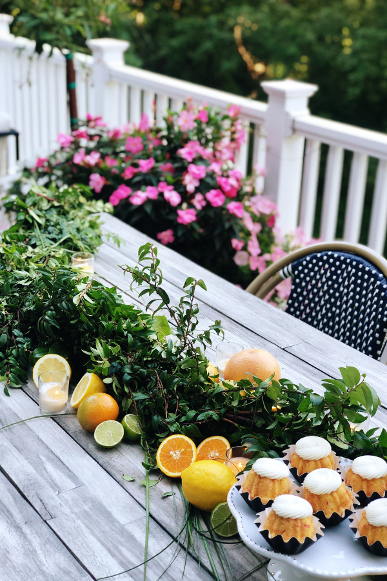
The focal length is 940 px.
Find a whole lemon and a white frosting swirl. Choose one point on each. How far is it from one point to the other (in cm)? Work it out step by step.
Whole lemon: pixel (207, 483), depth: about 134.7 cm
White frosting swirl: pixel (291, 507), depth: about 122.3 cm
Offset in the image plane: about 10.9 cm
Depth offset = 134.7 - 122.3 = 12.4 cm
Distance = sqrt(offset in the image plane^2 + depth offset^2) = sqrt(10.9^2 + 12.4^2) = 16.5 cm
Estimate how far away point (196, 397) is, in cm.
153.2
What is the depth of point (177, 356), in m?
1.575
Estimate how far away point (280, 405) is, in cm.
144.5
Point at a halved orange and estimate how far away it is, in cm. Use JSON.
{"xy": [175, 454], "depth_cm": 144.4}
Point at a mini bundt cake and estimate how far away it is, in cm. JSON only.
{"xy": [290, 518], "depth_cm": 121.6}
